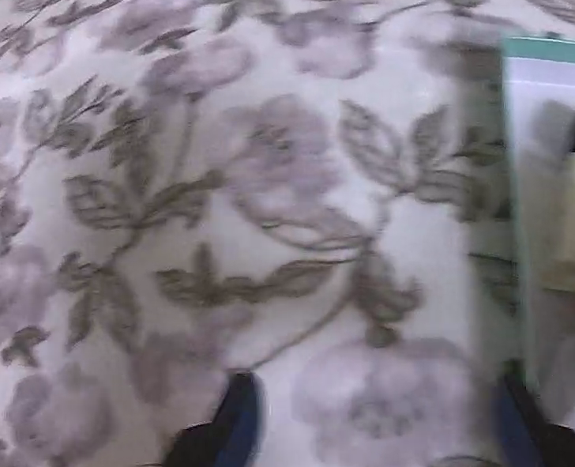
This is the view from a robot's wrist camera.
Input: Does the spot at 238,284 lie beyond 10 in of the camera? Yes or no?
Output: No
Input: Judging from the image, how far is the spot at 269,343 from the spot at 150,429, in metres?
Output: Roughly 0.064 m
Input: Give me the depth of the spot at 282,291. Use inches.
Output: Roughly 7.9 in
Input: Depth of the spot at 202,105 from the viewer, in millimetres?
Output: Roughly 252 mm
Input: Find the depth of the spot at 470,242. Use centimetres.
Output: Roughly 19.4 cm
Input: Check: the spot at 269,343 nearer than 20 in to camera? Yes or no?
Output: Yes
